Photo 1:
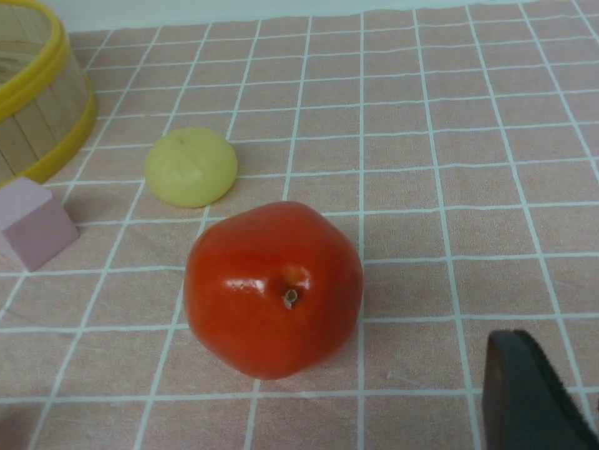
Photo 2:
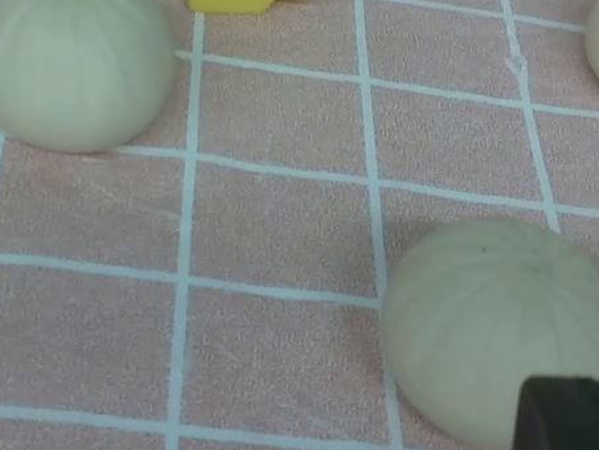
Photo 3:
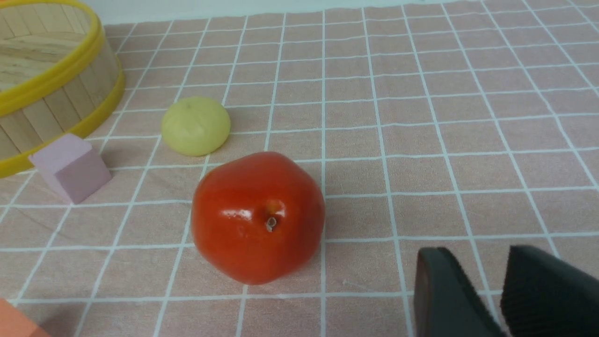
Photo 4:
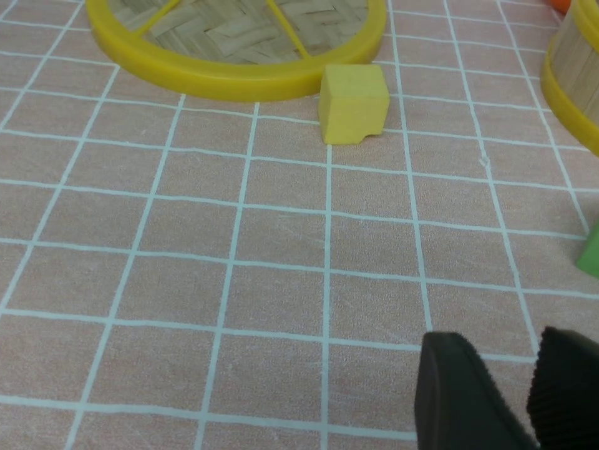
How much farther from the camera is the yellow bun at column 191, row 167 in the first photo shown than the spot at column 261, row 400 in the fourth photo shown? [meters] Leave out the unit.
0.109
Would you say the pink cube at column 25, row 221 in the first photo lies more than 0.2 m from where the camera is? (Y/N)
Y
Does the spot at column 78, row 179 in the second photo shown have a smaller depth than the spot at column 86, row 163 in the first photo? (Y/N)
Y
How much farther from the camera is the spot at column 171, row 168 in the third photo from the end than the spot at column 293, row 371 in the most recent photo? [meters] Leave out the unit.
0.058
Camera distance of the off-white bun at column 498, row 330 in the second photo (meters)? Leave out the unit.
0.256
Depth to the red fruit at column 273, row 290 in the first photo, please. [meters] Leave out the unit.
0.218
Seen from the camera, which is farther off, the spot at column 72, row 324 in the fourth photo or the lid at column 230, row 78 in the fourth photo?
lid at column 230, row 78 in the fourth photo
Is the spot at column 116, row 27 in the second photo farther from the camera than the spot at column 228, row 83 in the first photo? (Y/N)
N
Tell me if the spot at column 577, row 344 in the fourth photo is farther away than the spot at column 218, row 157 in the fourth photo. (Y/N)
N
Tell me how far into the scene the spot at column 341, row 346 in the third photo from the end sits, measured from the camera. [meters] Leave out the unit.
0.280
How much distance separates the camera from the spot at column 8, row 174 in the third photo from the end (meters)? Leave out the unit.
0.291
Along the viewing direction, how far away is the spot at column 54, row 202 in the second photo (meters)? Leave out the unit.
0.288
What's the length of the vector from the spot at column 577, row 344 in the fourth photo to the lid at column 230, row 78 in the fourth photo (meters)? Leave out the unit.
0.295
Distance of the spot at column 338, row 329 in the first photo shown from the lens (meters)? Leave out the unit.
0.238
